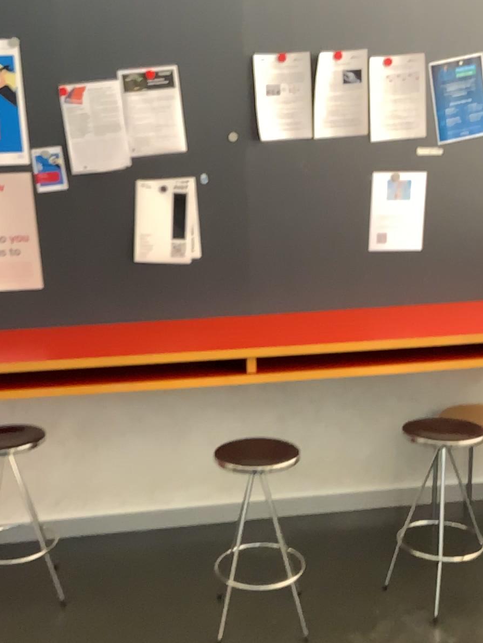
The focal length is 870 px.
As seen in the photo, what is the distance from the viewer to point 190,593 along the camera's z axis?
308cm

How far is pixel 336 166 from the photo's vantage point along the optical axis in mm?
3330

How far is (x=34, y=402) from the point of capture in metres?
3.25

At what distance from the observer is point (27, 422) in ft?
11.3

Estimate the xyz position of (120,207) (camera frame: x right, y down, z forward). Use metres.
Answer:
(-0.45, -0.42, 3.25)

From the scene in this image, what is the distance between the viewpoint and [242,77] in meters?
3.22

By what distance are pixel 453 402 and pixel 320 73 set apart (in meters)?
1.49

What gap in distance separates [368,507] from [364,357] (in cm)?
96

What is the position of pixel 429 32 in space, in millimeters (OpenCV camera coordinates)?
(702, -1077, 3276)

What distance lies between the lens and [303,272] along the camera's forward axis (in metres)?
3.39

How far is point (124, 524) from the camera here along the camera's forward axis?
3566 millimetres

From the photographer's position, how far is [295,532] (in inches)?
137

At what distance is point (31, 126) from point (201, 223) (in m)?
0.71

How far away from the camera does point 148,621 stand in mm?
2893

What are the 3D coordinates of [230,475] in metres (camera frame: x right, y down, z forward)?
(-0.05, 0.65, 3.63)

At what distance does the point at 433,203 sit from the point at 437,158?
0.56 ft

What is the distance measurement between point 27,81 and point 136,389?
3.86ft
